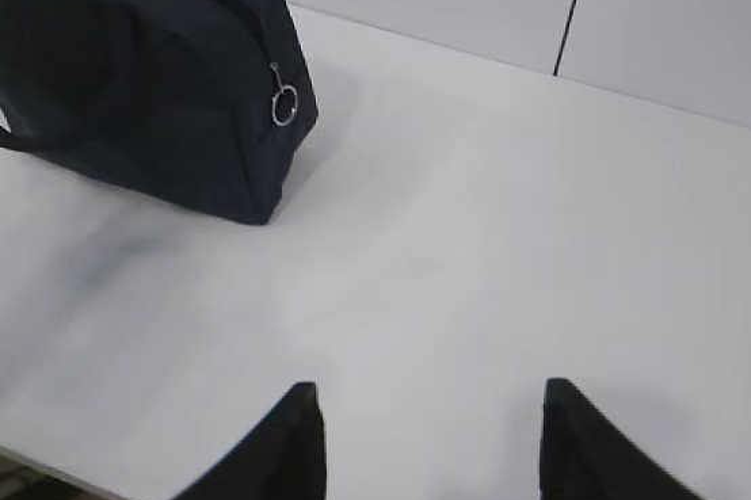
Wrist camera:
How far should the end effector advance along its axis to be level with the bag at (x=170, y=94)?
0.355 meters
